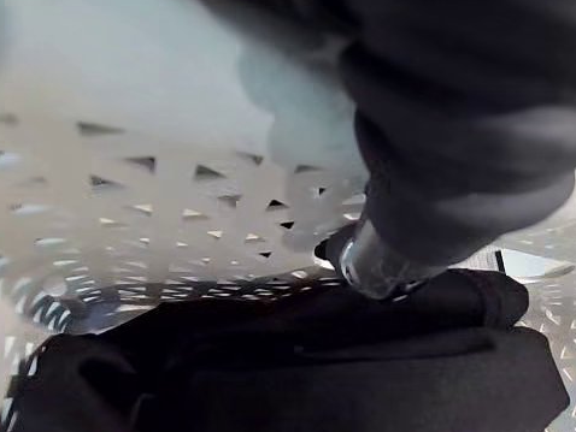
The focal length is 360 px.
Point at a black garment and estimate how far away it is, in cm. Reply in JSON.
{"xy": [288, 410], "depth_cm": 12.0}
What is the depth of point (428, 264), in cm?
8.6
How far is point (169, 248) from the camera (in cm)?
12.5
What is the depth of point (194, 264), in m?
0.139
